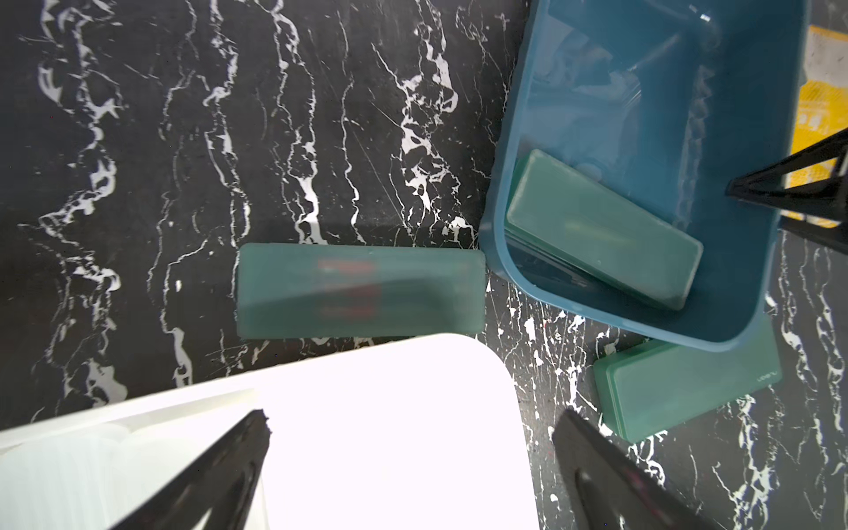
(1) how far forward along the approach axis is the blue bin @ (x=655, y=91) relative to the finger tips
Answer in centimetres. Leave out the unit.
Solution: 29
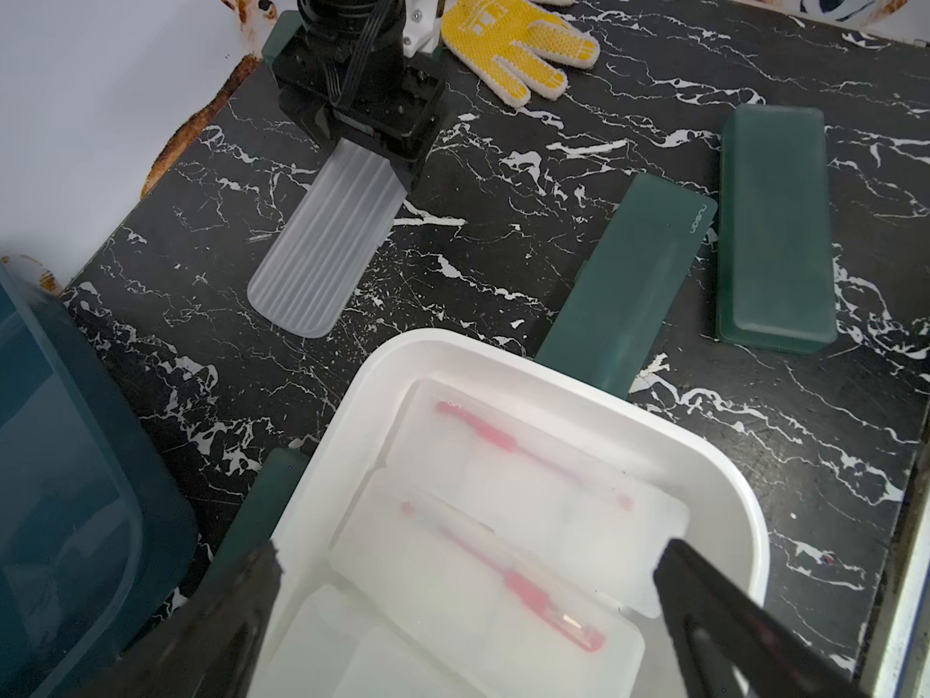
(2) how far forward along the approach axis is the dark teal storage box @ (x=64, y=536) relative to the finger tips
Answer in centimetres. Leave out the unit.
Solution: 16
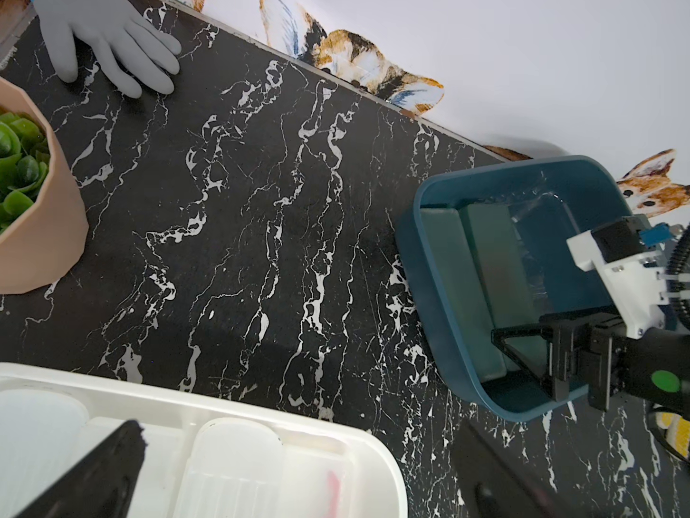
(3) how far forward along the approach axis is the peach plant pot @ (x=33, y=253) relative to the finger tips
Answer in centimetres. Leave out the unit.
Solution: 14
